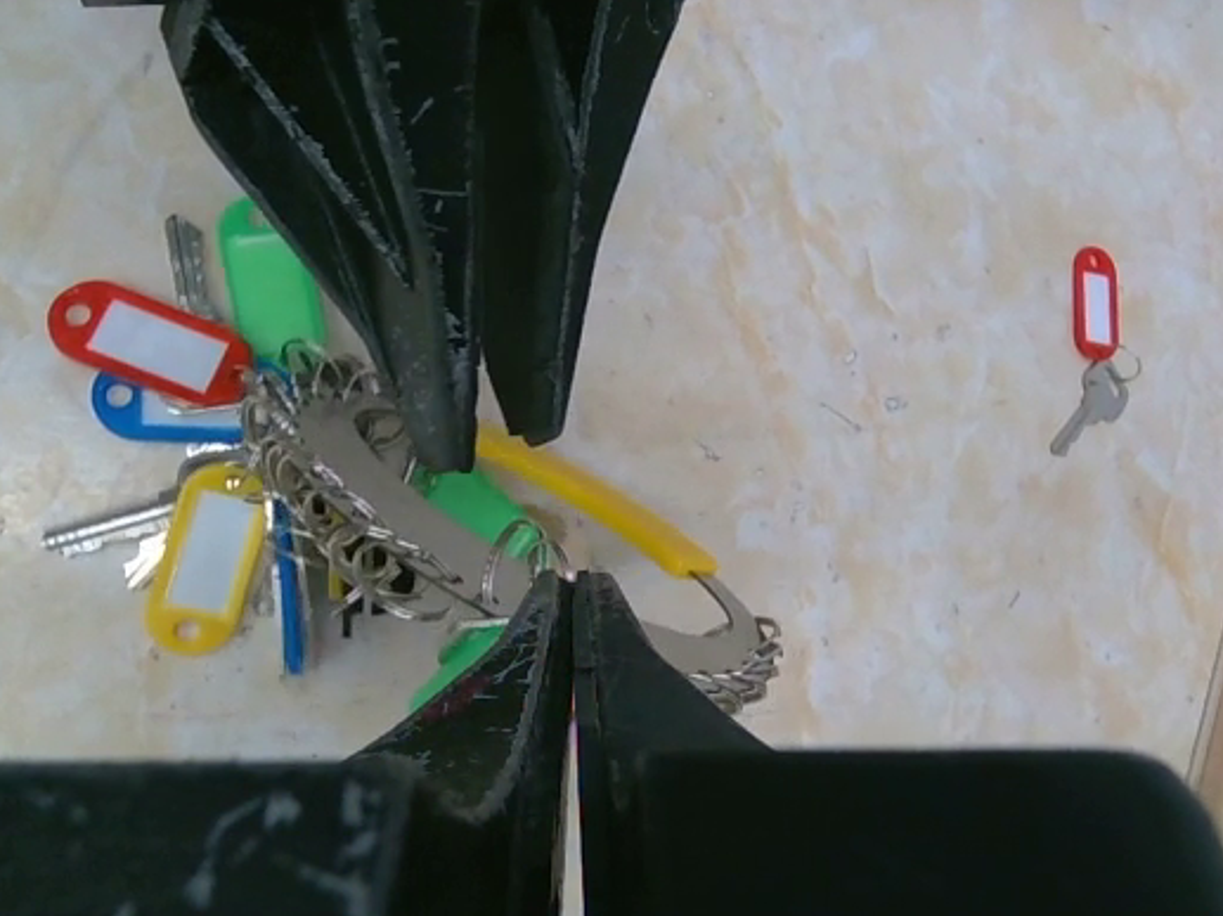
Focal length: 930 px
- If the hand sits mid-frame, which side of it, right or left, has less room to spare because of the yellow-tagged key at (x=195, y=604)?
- Left.
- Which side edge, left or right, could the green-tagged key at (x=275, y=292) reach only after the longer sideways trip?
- Right.
